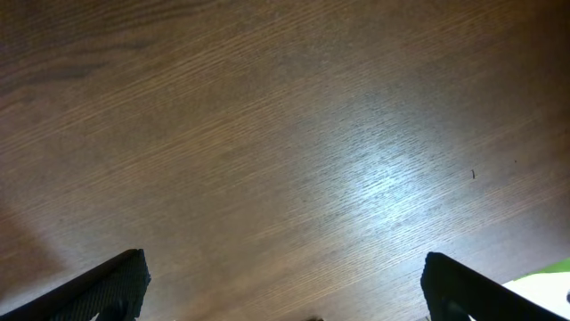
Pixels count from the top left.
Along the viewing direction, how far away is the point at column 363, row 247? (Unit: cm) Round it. 29 centimetres.
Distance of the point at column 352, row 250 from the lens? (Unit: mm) 292 millimetres.
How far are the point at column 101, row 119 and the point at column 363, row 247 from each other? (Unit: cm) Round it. 26 centimetres.
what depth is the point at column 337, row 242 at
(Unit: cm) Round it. 29 centimetres.
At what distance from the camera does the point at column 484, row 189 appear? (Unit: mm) 285 millimetres.
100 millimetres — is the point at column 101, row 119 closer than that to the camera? No.
